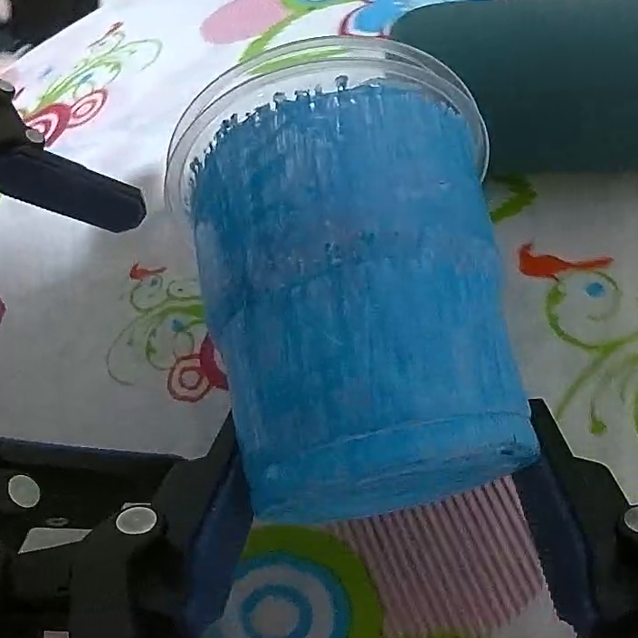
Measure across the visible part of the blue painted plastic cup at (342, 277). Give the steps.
Physical span ≈ 5.5 cm
Opposite edges: (204, 311), (494, 240)
Apparent span = √((494 − 204)² + (311 − 240)²) = 299 px
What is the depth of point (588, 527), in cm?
7.4
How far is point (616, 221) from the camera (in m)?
0.18
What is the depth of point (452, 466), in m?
0.08
